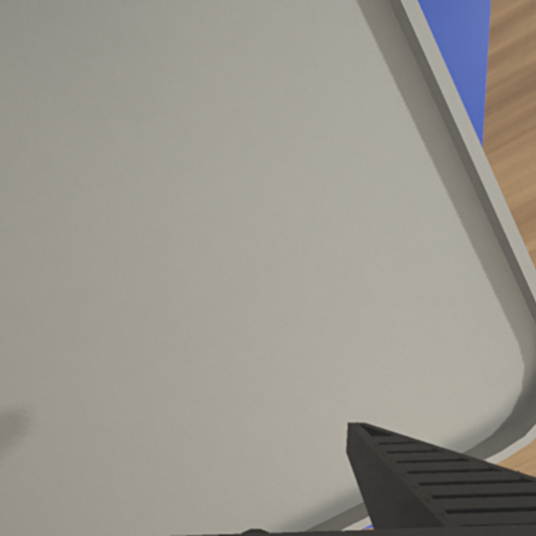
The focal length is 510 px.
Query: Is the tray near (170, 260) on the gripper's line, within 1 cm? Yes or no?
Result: No.
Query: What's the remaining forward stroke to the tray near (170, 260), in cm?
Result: Close to 7.2 cm.
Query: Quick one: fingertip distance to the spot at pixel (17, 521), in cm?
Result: Something like 13.3 cm.
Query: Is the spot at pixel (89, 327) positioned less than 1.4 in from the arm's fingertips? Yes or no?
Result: No.
